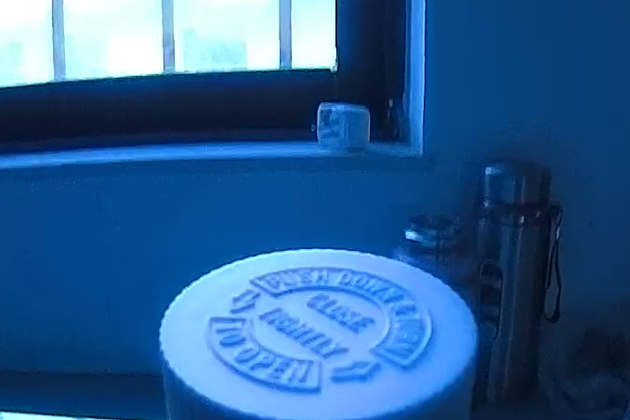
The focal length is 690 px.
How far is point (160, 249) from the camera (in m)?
0.684
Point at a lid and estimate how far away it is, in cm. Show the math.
Location: (316, 373)
Edge pixels: (165, 389), (471, 383)
Apparent size = √((471 − 165)² + (389 − 383)²) = 306 px
Actual size ≈ 3.8 cm
Distance from the camera = focal length × actual size / apparent size = 690 × 3.8 / 306 = 8.6 cm
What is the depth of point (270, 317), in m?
0.089
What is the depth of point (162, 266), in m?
0.690
